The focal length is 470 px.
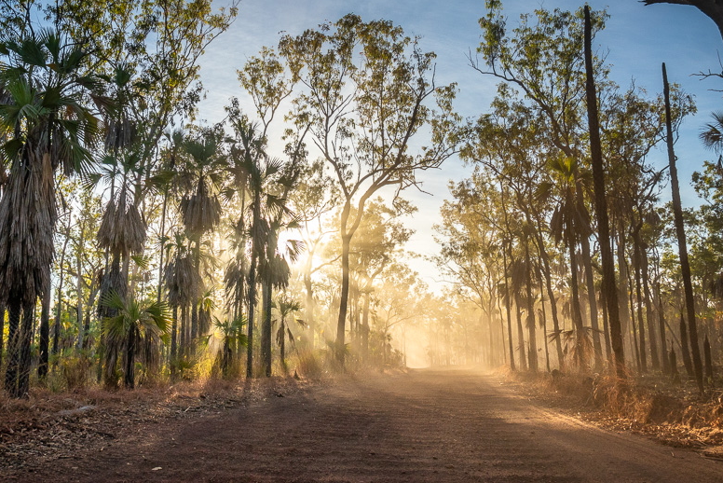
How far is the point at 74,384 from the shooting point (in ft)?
42.2

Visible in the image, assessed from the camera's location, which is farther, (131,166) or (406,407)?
(131,166)

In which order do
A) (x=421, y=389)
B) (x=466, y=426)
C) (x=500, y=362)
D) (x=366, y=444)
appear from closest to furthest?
(x=366, y=444) → (x=466, y=426) → (x=421, y=389) → (x=500, y=362)

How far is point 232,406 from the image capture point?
12281mm

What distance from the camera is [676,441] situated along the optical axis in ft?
26.6

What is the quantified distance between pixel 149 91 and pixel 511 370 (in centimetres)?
2761

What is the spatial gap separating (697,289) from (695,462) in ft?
154

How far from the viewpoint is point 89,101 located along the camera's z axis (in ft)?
40.2

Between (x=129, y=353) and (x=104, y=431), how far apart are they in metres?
6.21

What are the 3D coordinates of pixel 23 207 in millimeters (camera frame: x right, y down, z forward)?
(-7998, -801, 10541)

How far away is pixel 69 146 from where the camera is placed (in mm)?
11307

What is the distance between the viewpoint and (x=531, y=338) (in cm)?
2977

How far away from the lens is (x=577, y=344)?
55.2ft

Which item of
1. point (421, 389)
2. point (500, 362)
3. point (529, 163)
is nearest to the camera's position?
point (421, 389)

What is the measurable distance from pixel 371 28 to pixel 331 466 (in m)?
25.2

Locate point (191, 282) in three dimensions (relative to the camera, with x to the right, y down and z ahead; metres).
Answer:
(-7.95, 1.87, 21.55)

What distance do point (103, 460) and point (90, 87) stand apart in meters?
10.2

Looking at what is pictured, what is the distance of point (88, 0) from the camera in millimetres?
17158

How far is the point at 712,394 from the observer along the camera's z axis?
11.0 meters

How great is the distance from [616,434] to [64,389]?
1299cm

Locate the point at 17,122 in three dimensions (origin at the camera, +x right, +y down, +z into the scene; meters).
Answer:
(-8.36, -2.88, 10.67)

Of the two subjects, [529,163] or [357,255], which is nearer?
[529,163]
